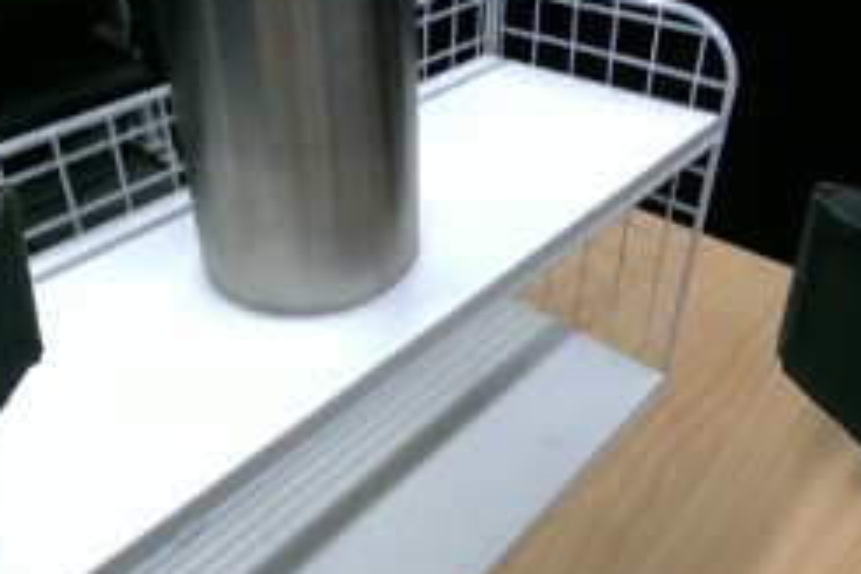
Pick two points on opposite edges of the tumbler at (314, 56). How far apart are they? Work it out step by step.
Actual size ~ 8.2 cm
Endpoints: (164, 65), (416, 51)
Apparent size = sqrt((416 - 164)**2 + (65 - 51)**2) = 252 px
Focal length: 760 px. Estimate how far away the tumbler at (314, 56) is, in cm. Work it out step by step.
Depth = focal length * actual size / apparent size = 760 * 8.2 / 252 = 24.7 cm
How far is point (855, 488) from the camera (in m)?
0.427
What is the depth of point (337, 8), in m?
0.223
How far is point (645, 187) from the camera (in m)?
0.350
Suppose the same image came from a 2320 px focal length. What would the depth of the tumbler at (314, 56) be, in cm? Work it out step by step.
Depth = focal length * actual size / apparent size = 2320 * 8.2 / 252 = 75.5 cm
